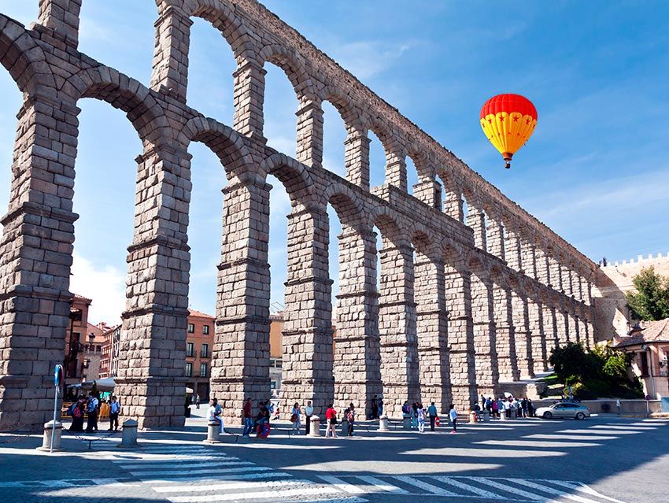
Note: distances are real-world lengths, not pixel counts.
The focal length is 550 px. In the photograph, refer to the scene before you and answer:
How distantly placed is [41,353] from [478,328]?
32.5 metres

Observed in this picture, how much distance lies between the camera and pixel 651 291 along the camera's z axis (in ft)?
235

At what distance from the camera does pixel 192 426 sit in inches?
819

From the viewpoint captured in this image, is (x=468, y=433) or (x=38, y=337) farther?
(x=468, y=433)

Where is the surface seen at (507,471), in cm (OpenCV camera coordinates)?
(420, 536, 1347)

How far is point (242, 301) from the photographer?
22.3 meters

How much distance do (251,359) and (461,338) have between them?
19.2 metres

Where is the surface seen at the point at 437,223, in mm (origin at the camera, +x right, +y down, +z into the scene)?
(6795, -1874, 36625)

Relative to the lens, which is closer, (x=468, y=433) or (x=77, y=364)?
(x=468, y=433)

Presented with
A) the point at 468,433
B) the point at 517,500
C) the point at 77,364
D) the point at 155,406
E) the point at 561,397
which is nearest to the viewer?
the point at 517,500

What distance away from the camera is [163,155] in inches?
797

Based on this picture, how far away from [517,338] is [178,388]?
130 feet

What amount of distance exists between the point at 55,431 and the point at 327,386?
46.7 ft

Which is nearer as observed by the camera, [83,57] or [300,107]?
[83,57]

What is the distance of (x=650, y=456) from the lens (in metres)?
17.2

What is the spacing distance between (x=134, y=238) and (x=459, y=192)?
27427 mm

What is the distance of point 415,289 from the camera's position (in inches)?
1448

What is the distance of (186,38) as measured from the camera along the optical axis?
72.8 ft

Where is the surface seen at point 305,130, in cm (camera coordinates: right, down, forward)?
(-146, -615, 2811)

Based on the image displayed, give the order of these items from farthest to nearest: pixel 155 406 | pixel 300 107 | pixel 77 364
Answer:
pixel 77 364
pixel 300 107
pixel 155 406

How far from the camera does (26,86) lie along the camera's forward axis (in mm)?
17484

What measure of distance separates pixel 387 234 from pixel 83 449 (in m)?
22.9

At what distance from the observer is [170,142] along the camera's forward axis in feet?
67.7
